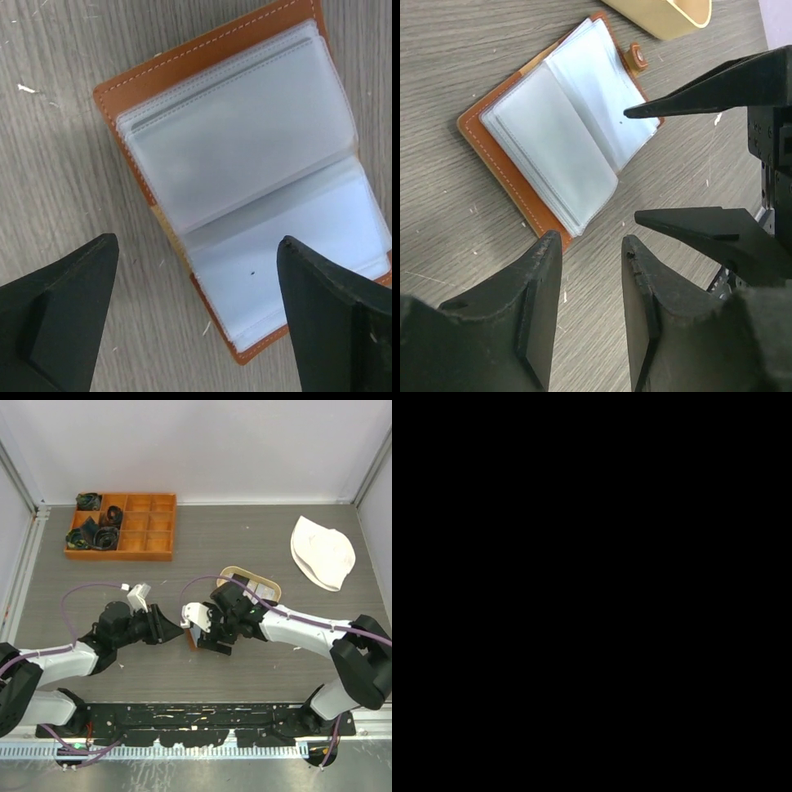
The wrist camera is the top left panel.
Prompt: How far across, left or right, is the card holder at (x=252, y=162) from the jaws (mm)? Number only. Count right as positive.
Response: 26

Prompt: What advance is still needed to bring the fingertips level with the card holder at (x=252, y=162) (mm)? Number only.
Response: 34

